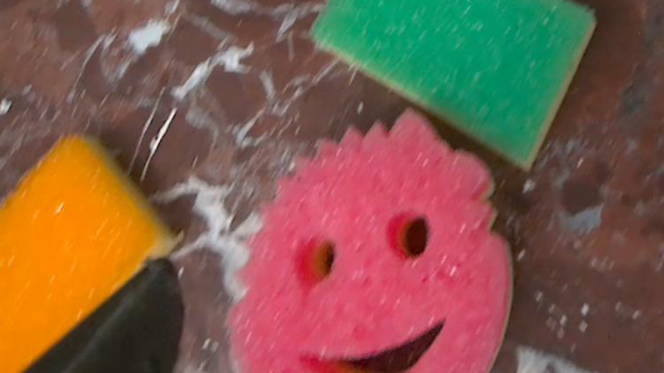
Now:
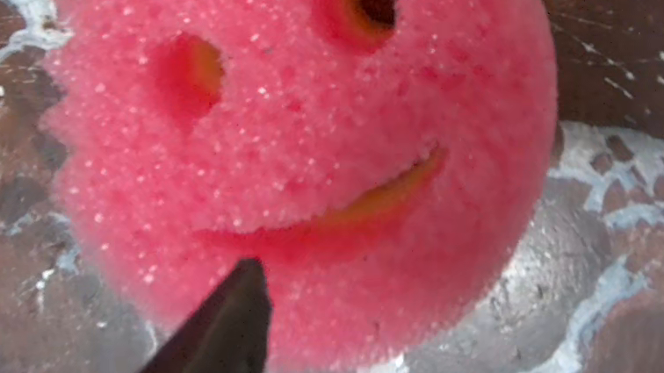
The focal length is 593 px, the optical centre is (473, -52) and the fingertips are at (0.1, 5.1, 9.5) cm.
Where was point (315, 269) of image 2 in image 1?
out of view
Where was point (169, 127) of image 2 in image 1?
[299, 286]
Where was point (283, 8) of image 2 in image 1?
[372, 226]
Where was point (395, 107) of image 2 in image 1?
[420, 291]
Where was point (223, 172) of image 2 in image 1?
[321, 318]
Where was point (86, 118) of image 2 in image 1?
[257, 274]
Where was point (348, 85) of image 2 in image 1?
[397, 274]
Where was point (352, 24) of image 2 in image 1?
[403, 246]
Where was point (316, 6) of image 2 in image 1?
[388, 228]
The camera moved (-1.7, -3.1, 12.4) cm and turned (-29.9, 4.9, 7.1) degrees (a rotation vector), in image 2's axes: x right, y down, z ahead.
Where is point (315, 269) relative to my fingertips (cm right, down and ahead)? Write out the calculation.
In image 1: out of view, so can't triangulate
Depth ~ 11.6 cm
Right of the camera ~ -3.1 cm
Down from the camera ~ 5.9 cm
Offset = (right, down, depth) - fingertips = (-3.1, 5.9, 11.6) - (0.1, 5.1, 9.5) = (-3.2, 0.8, 2.1) cm
Between the fingers? maybe
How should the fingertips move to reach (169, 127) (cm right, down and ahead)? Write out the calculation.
In image 1: (299, 286)
Lens distortion: small, but non-square pixels can throw off triangulation
Depth ~ 11.7 cm
Right of the camera ~ -6.0 cm
Down from the camera ~ 3.3 cm
Offset = (right, down, depth) - fingertips = (-6.0, 3.3, 11.7) - (0.1, 5.1, 9.5) = (-6.1, -1.8, 2.2) cm
Between the fingers? no
